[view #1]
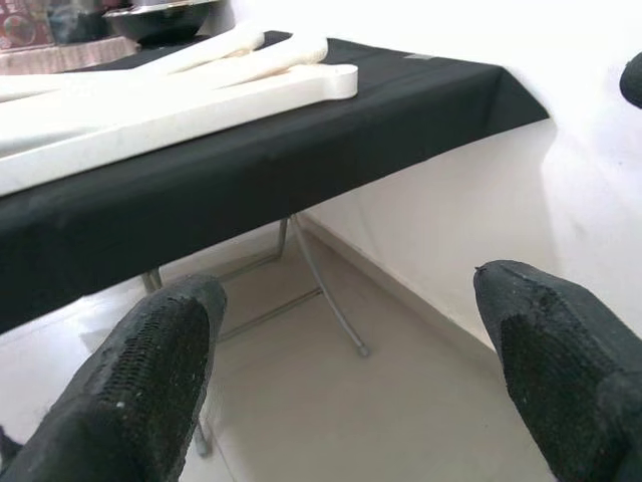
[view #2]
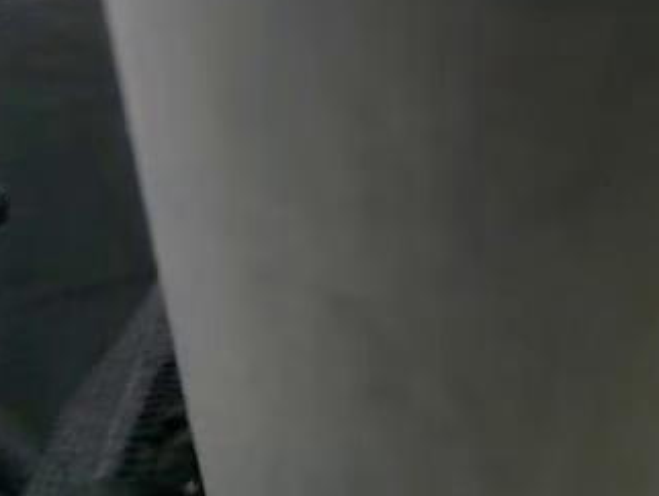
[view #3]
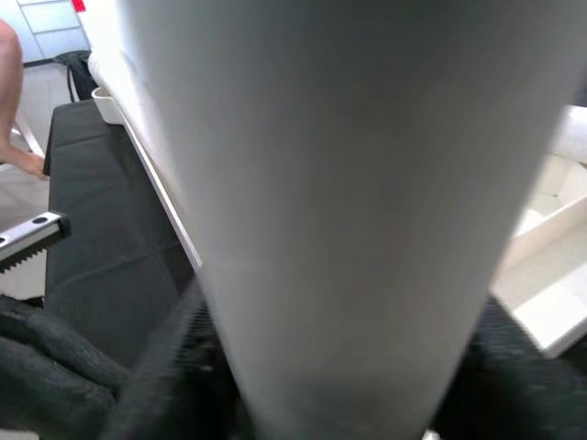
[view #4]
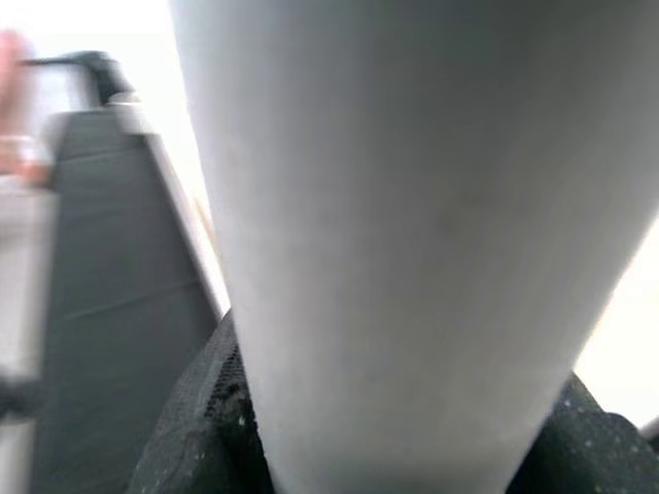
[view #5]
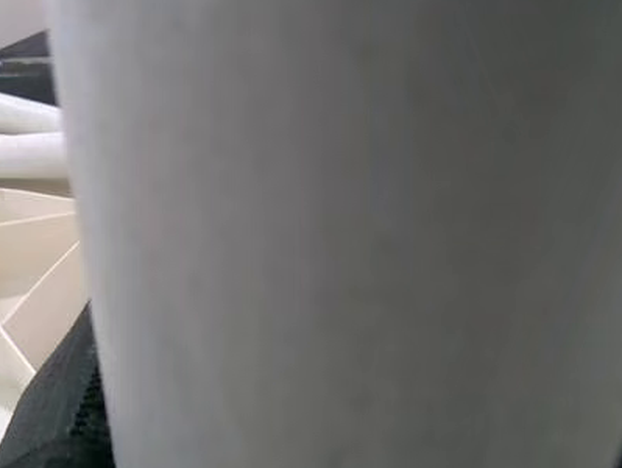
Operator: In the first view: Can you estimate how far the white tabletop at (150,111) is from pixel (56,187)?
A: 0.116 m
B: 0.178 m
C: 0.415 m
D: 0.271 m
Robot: A
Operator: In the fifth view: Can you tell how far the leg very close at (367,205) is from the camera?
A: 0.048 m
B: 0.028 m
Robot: A
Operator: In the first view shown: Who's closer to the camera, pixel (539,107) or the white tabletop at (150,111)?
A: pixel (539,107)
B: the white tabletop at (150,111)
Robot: B
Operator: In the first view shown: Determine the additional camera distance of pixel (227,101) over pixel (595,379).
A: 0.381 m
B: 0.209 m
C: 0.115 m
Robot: A
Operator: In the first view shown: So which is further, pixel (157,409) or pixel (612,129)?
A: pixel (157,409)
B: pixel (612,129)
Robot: B
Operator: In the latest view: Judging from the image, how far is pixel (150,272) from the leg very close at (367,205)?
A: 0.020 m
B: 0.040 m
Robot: A
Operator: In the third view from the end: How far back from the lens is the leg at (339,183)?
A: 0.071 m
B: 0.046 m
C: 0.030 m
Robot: B
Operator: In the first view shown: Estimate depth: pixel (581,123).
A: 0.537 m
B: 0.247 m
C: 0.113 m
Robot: A
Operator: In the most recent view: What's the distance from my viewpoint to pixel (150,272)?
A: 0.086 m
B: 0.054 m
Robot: B
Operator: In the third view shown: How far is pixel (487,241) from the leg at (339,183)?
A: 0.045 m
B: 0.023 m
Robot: B
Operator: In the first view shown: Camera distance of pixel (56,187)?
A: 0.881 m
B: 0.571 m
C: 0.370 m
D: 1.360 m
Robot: C
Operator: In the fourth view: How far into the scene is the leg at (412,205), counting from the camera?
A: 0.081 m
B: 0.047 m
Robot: B
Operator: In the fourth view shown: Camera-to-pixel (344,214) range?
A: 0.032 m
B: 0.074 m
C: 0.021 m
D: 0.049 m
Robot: D
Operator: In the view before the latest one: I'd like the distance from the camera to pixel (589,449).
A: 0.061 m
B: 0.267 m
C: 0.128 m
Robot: A
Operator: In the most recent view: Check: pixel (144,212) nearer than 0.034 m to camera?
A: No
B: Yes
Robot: A
